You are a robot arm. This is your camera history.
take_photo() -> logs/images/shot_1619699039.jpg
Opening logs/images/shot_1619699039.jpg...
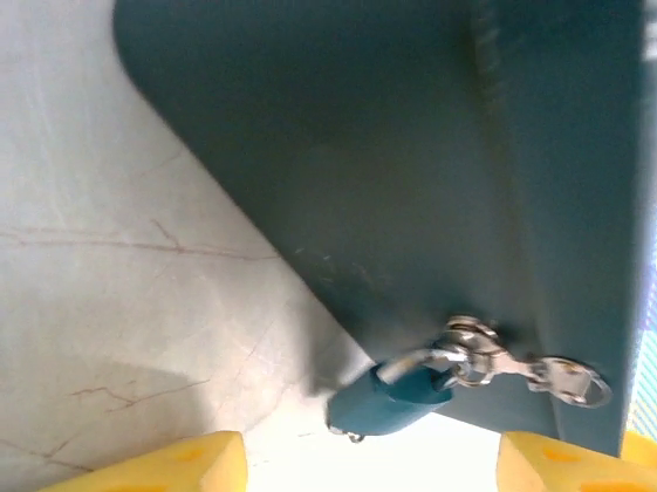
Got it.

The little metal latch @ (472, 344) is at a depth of 9.7 cm.
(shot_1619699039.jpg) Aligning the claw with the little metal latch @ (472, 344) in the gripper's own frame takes 2.1 cm to the right and 1.8 cm up.
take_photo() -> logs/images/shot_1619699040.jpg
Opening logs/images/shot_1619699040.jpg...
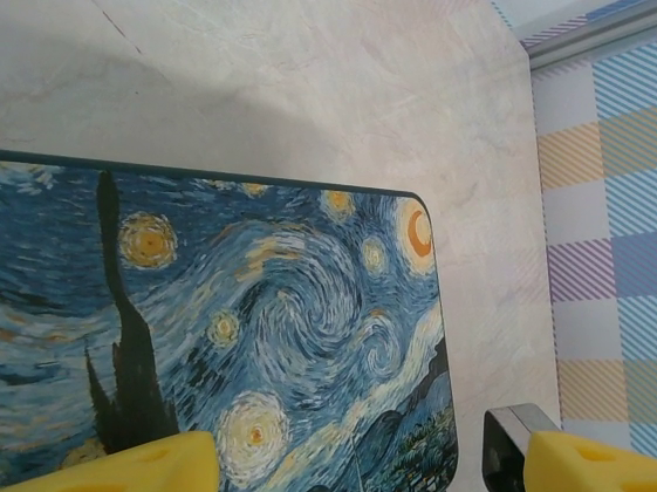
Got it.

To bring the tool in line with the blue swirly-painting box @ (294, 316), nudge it left.
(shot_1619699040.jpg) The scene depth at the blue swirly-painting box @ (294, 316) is 13.2 cm.
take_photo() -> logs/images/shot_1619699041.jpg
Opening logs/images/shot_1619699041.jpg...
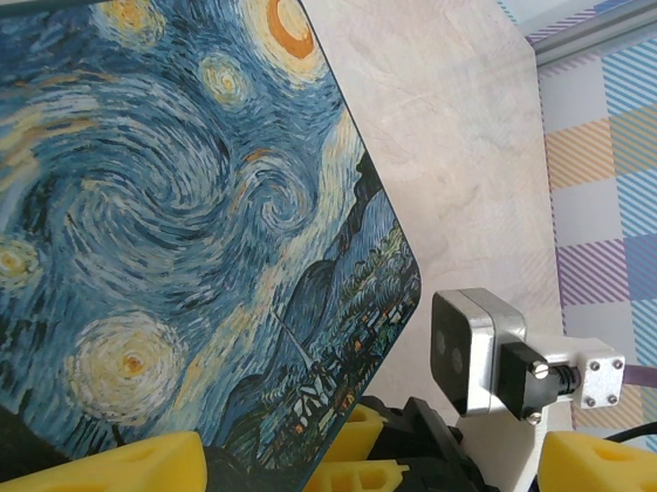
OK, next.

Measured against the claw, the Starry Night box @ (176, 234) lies left.
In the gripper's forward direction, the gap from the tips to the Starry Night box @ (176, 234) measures 2.9 cm.
